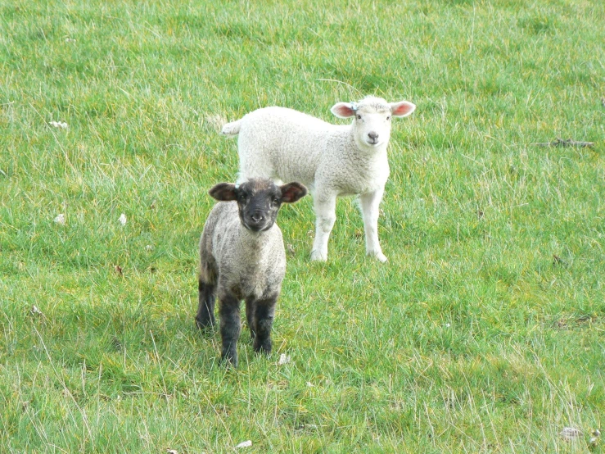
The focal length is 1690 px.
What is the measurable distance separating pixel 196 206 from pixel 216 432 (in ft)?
20.9

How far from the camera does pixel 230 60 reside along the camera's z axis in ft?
68.2

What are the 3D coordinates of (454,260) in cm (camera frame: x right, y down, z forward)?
(123, 27, 1366)

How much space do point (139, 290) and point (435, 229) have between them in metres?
3.38

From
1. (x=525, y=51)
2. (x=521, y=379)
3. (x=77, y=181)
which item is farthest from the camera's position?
(x=525, y=51)

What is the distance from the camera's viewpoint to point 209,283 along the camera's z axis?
1162 cm

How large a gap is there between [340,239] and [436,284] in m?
2.43

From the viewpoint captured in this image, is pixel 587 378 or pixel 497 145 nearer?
pixel 587 378

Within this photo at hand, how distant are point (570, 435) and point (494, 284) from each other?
3.98 metres

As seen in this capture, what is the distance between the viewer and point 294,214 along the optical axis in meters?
15.8

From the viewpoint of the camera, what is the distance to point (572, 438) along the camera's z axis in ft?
28.5

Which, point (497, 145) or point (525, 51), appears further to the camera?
point (525, 51)

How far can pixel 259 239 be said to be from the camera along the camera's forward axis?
10437 mm

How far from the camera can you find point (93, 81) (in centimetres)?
1942

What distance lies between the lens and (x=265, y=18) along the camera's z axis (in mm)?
22641

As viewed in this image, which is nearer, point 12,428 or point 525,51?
point 12,428

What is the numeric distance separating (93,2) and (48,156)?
7391 millimetres

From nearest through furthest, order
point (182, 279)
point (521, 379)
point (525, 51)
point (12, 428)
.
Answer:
point (12, 428) → point (521, 379) → point (182, 279) → point (525, 51)

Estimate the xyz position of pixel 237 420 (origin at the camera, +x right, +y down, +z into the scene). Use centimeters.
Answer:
(-36, 106, 927)

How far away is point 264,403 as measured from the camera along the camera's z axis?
31.5ft

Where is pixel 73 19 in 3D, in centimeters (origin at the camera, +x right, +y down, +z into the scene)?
(-303, -274, 2236)

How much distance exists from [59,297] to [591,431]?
15.2 feet

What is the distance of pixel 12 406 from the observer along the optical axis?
8.84 meters
